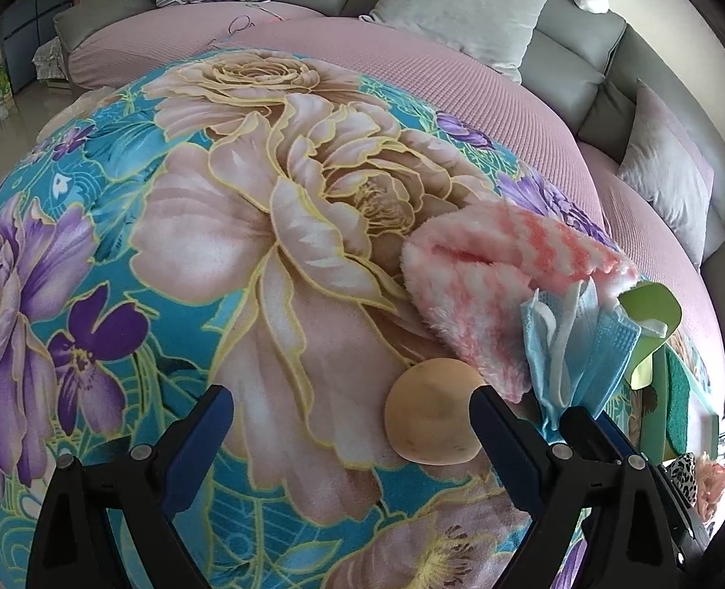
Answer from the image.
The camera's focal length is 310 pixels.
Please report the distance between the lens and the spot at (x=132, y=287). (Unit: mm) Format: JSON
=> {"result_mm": 119}
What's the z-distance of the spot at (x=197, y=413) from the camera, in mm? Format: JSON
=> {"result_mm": 84}
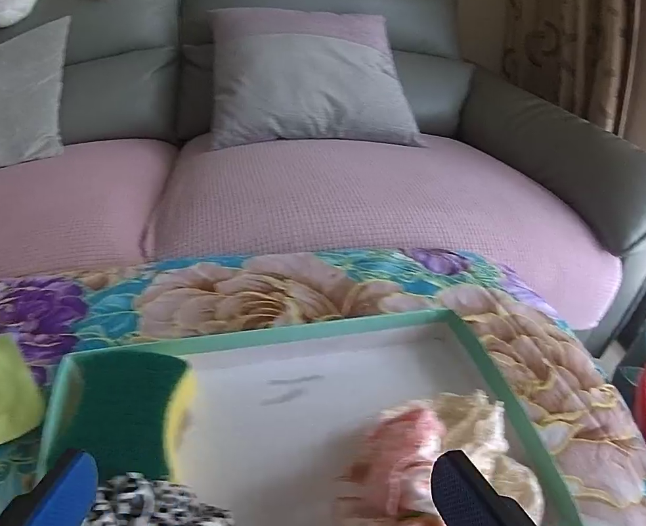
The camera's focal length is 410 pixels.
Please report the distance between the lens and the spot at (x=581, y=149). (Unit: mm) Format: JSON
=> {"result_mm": 717}
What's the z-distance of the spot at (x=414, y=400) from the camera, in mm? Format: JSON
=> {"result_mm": 261}
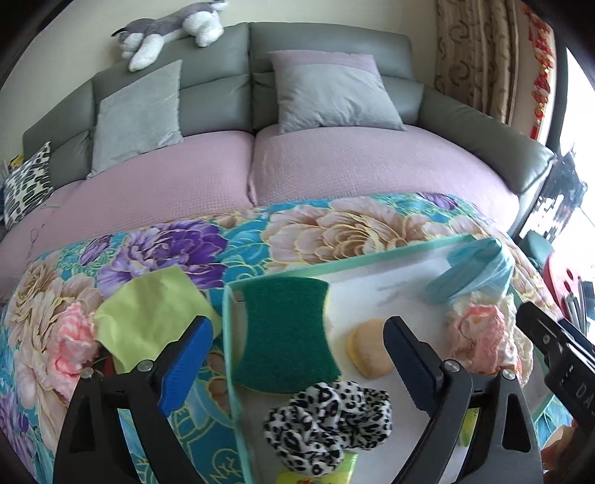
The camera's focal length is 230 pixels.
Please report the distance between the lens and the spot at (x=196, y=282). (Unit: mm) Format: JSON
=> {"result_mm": 235}
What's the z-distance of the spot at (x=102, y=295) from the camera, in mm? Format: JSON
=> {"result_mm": 217}
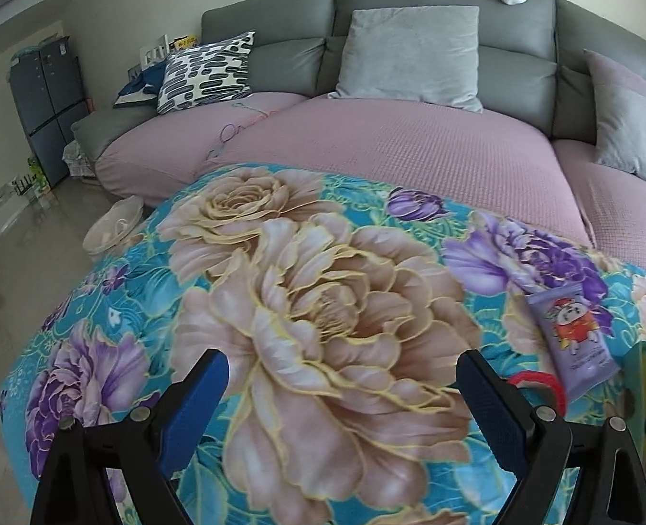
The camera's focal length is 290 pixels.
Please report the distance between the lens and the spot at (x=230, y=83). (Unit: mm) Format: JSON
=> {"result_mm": 900}
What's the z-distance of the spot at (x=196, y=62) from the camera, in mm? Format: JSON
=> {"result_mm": 874}
